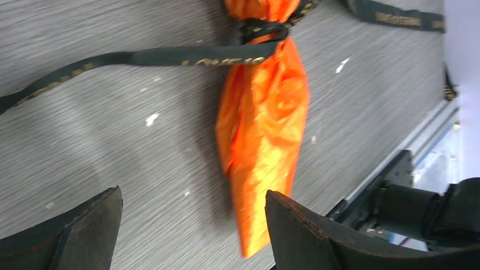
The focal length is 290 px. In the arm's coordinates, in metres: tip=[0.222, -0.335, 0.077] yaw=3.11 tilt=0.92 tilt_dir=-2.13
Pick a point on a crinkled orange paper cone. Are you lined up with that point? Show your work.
Crinkled orange paper cone: at (265, 98)
Going straight down, the gripper lands at: (143, 178)
Offset right in the picture ≈ 0.061 m
Offset up in the picture ≈ 0.054 m
Picture right, in the arm's axes = (cos(yaw), sin(yaw)) = (cos(3.11), sin(3.11)) = (-1.000, 0.032)
Picture up, in the arm's axes = (-sin(yaw), cos(yaw)) = (-0.032, -1.000)
Move = offset right × picture right + offset up × picture up = 0.061 × (-1.000, 0.032) + 0.054 × (-0.032, -1.000) = (-0.063, -0.052) m
Target = tip + move = (0.222, -0.335) + (-0.063, -0.052) = (0.159, -0.387) m
Distance to move = √((-0.063)² + (-0.052)²) = 0.082 m
Lined up (within 0.02 m)? 0.082 ≥ 0.02, so no
